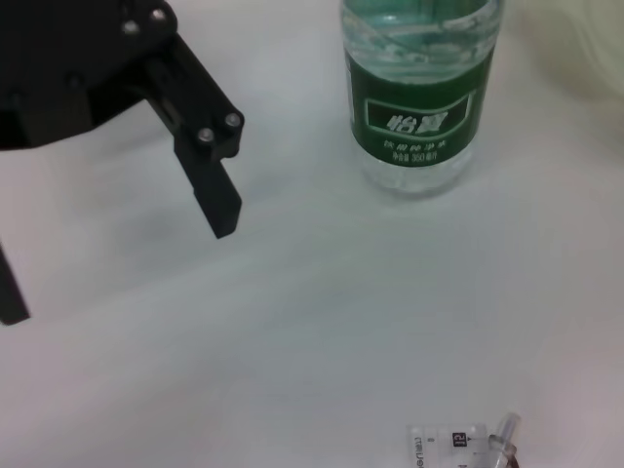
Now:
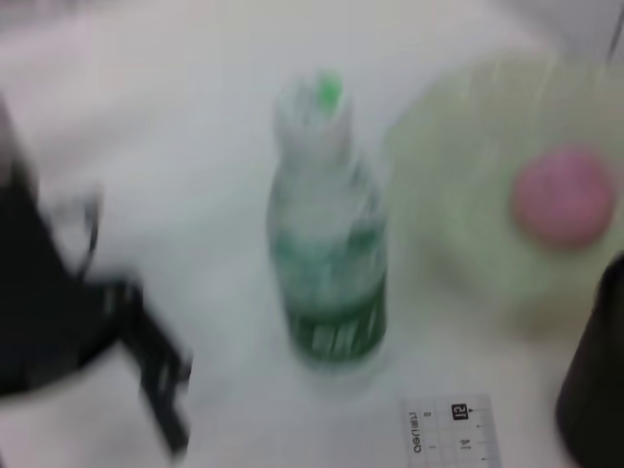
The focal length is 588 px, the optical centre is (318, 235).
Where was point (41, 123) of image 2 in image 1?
out of view
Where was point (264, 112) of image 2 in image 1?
out of view
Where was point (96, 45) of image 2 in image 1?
out of view
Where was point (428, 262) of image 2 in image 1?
[540, 35]
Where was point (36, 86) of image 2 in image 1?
out of view
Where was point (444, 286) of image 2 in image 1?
[558, 65]
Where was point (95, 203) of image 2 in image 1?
out of view
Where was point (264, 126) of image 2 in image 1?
out of view
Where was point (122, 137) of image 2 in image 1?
out of view
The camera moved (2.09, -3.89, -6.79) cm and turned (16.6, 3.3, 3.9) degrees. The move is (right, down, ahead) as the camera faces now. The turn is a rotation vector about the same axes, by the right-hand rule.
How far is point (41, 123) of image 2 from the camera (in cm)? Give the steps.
Same point in image 1: out of view, so can't triangulate
Estimated depth ≈ 61.3 cm
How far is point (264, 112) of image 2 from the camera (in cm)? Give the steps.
Same point in image 1: out of view, so can't triangulate
Estimated depth ≈ 58.7 cm
